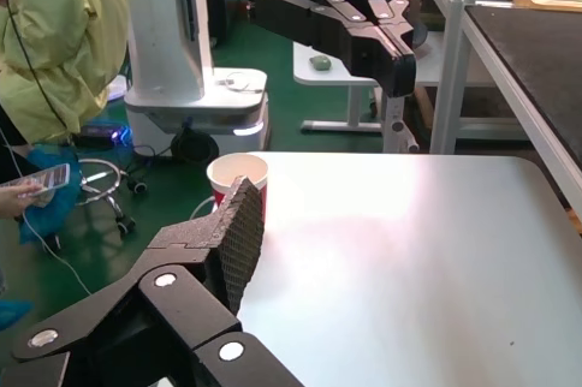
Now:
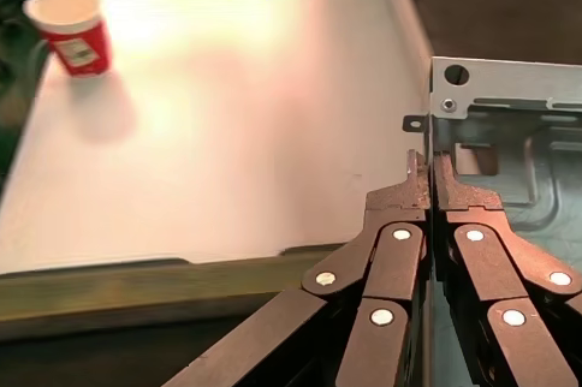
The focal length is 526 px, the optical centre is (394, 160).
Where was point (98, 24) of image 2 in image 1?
[264, 186]
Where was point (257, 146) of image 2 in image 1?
[407, 306]
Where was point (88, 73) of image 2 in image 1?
hidden
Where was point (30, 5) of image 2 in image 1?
[208, 169]
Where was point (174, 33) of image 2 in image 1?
[319, 194]
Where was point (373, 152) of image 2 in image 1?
[526, 316]
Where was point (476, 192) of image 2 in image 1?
moved
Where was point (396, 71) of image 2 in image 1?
[535, 233]
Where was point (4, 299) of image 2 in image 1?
out of view
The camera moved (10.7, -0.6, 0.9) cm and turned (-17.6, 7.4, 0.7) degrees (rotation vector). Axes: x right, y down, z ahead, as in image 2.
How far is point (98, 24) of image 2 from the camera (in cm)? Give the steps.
Same point in image 1: (264, 186)
Lens distortion: small
With the camera's turn undone = (264, 186) rotated by (17.6, -7.4, -0.7) degrees = (182, 21)
Disparity in x = 182 - 98 = 84 px
Pixels from centre = 182 - 394 = -212 px
Depth = (focal length * move right - pixels from centre * move ahead) / disparity = (526 * 10.7 - (-212) * 0.9) / 84 = (5628.2 - (-190.8)) / 84 = 5819 / 84 = 69.3 cm
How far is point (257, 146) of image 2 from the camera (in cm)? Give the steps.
Same point in image 1: (407, 306)
Lens distortion: small
With the camera's turn undone = (407, 306) rotated by (17.6, -7.4, -0.7) degrees = (340, 141)
Disparity in x = 340 - 257 = 83 px
Pixels from centre = 340 - 394 = -54 px
Depth = (focal length * move right - pixels from centre * move ahead) / disparity = (526 * 10.7 - (-54) * 0.9) / 83 = (5628.2 - (-48.6)) / 83 = 5676.8 / 83 = 68.4 cm
